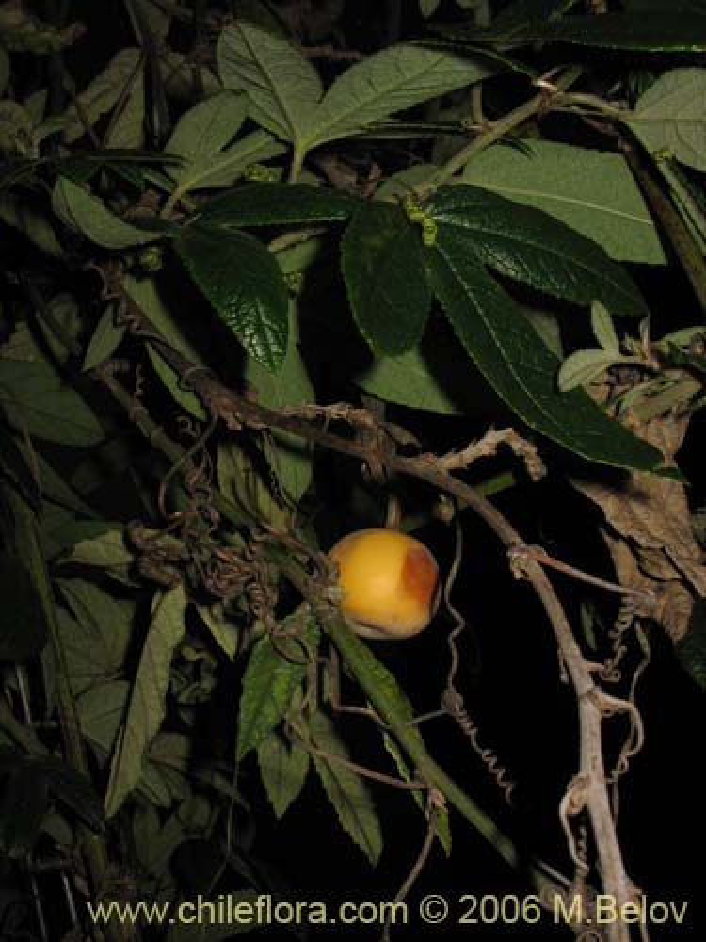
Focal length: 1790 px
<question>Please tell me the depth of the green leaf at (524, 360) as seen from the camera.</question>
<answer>60 centimeters.</answer>
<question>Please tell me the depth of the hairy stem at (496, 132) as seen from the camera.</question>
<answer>69 centimeters.</answer>
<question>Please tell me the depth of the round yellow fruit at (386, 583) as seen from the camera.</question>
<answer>75 centimeters.</answer>
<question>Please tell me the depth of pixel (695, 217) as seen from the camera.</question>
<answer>66 centimeters.</answer>
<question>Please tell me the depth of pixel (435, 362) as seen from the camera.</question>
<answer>76 centimeters.</answer>
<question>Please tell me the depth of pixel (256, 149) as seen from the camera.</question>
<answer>73 centimeters.</answer>
